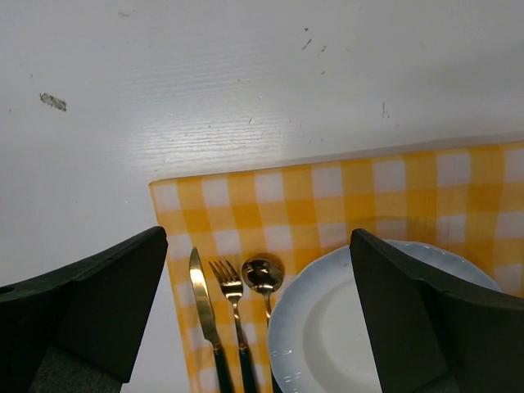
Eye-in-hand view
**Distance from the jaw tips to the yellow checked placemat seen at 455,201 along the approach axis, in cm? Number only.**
8.2

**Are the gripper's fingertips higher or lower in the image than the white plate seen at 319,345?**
higher

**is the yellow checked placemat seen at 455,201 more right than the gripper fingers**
yes

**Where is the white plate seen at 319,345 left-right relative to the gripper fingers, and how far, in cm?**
right 5.4

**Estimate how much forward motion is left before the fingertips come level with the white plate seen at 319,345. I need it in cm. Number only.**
0.5

